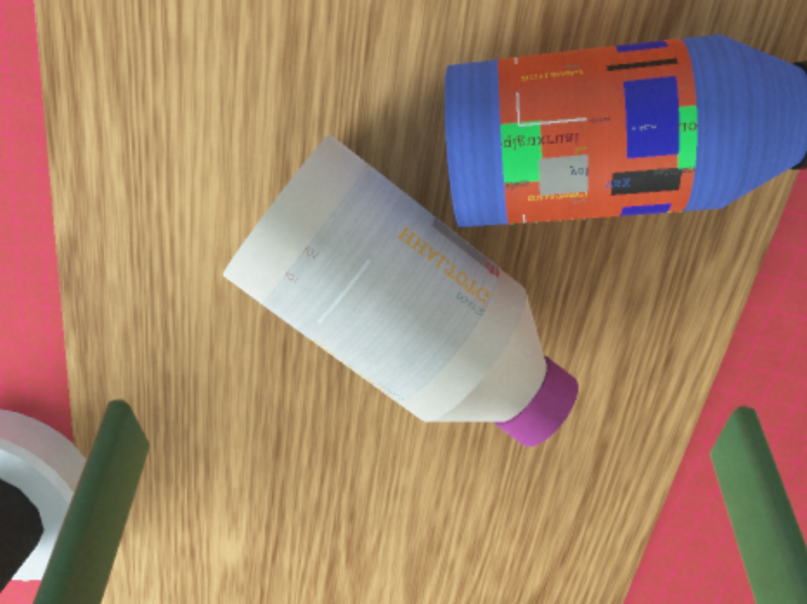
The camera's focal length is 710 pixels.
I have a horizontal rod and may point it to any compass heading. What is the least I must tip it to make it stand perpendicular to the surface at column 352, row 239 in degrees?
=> 54
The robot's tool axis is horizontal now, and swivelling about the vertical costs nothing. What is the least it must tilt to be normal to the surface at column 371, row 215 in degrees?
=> 34
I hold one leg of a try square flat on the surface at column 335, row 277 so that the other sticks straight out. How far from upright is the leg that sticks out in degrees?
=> 12
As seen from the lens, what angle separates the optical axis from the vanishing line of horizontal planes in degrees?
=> 63
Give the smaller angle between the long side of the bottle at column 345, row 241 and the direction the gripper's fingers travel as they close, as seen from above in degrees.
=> 38
